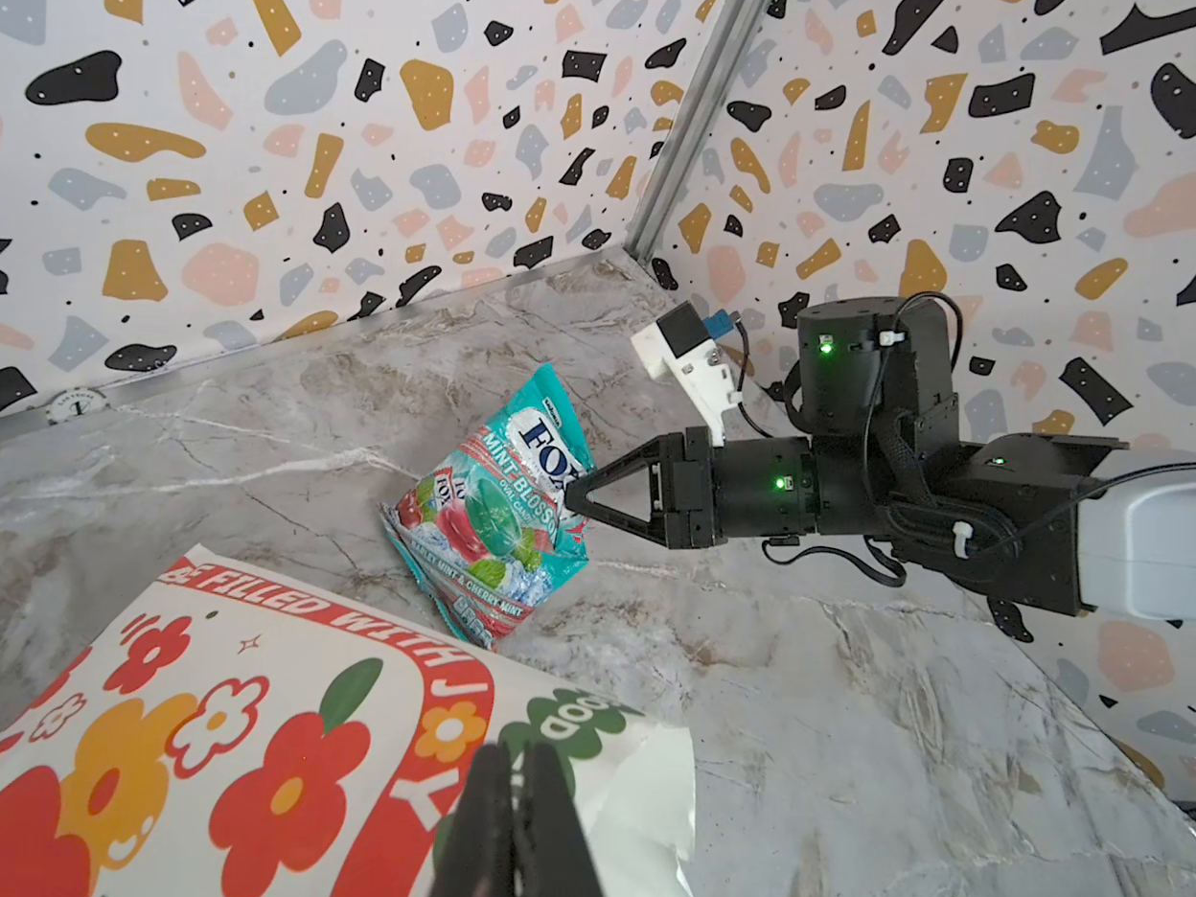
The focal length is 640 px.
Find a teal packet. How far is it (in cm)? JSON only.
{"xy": [482, 526], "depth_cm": 44.7}
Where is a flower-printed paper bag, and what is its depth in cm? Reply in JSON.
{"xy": [207, 806], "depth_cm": 17.8}
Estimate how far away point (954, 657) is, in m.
0.54
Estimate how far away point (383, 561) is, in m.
0.46
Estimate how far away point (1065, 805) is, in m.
0.49
